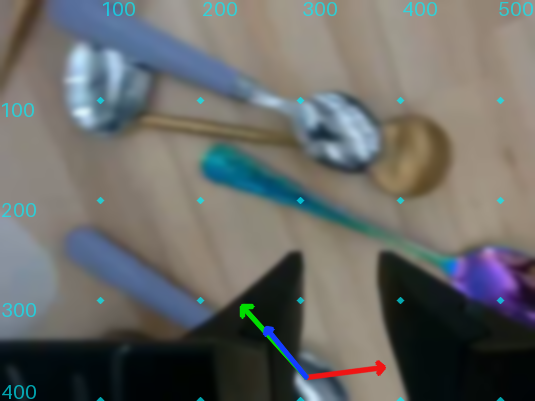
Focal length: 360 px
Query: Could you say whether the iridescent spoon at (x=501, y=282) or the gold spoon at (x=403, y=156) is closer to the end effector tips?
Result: the gold spoon
